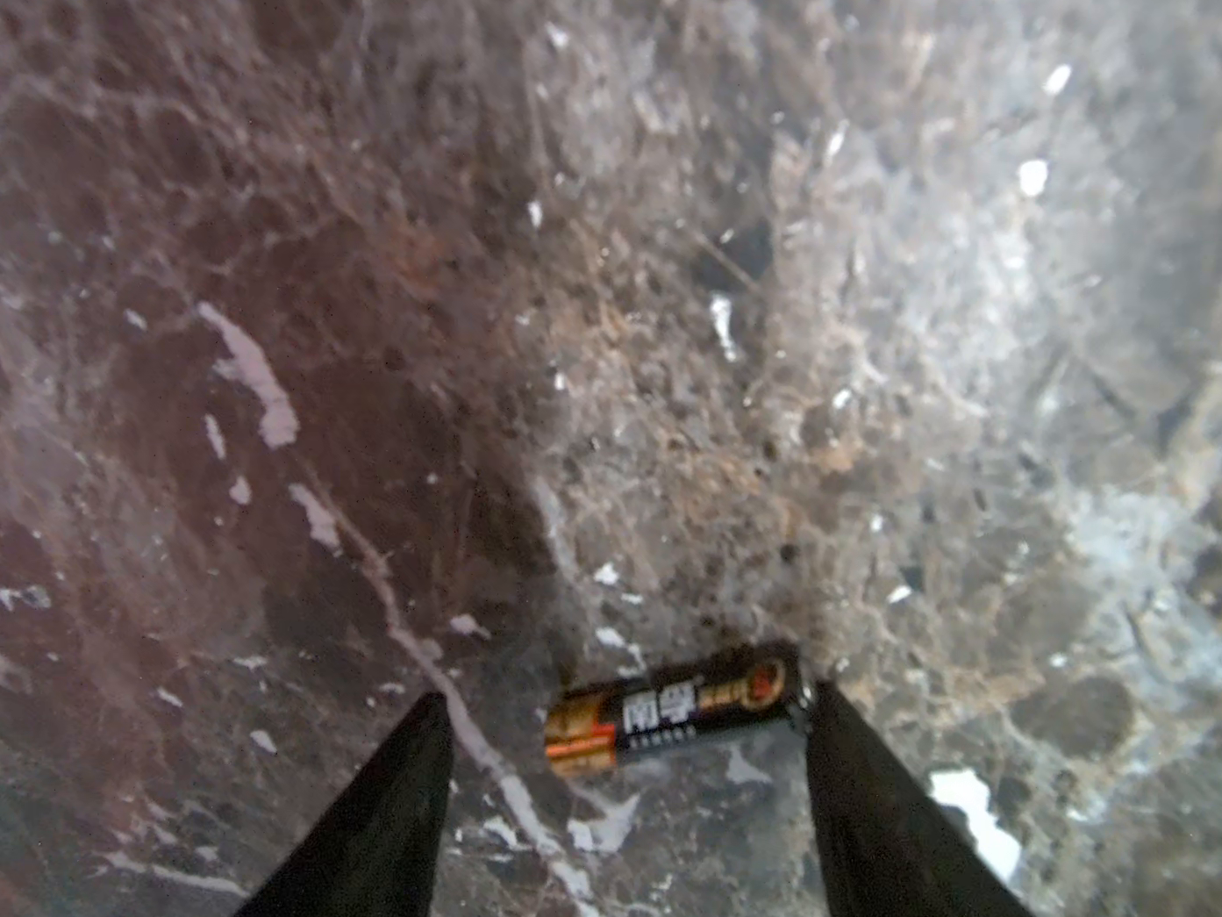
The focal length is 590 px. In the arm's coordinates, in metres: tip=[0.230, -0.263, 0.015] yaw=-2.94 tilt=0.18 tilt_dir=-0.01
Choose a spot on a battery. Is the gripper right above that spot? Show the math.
Battery: at (616, 722)
Where the gripper would land: (620, 725)
Offset right in the picture ≈ -0.001 m
Offset up in the picture ≈ -0.001 m
Picture right, in the arm's axes = (cos(yaw), sin(yaw)) = (cos(-2.94), sin(-2.94)) = (-0.980, -0.200)
Picture up, in the arm's axes = (-sin(yaw), cos(yaw)) = (0.200, -0.980)
Move = offset right × picture right + offset up × picture up = -0.001 × (-0.980, -0.200) + (-0.001) × (0.200, -0.980) = (0.001, 0.001) m
Goal = tip + move = (0.230, -0.263) + (0.001, 0.001) = (0.231, -0.262) m
Distance to move = √(0.001² + 0.001²) = 0.001 m
Lined up (within 0.02 m)? 0.001 < 0.02, so yes
